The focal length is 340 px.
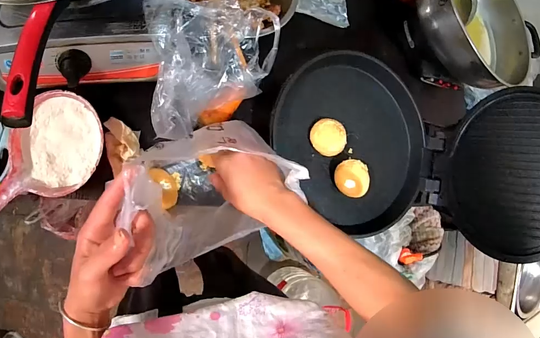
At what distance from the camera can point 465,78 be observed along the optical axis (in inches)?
24.24

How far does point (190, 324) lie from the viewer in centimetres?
31.9

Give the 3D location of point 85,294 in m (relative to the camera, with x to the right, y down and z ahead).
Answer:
(-0.162, 0.113, 0.252)

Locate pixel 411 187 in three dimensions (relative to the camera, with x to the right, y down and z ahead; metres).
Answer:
(0.282, 0.036, 0.631)

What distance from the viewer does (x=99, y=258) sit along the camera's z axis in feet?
0.806

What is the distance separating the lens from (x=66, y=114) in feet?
1.451

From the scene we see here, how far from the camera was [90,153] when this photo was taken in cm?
45.6

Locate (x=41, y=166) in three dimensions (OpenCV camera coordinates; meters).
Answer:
(-0.352, -0.003, 0.435)

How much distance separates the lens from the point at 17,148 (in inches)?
16.31

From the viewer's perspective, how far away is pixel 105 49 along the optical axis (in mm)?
422

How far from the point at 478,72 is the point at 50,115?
75.7cm

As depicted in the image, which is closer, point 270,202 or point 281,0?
point 270,202

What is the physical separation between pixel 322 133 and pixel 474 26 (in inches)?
21.65

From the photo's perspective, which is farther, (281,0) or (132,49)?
(281,0)

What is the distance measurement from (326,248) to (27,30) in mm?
392

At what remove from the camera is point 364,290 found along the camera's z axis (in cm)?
34.7

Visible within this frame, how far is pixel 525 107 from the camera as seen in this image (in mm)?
491

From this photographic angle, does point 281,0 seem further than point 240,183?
Yes

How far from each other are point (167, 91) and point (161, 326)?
0.273m

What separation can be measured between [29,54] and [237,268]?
0.521 meters

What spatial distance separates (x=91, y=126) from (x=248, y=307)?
341 millimetres
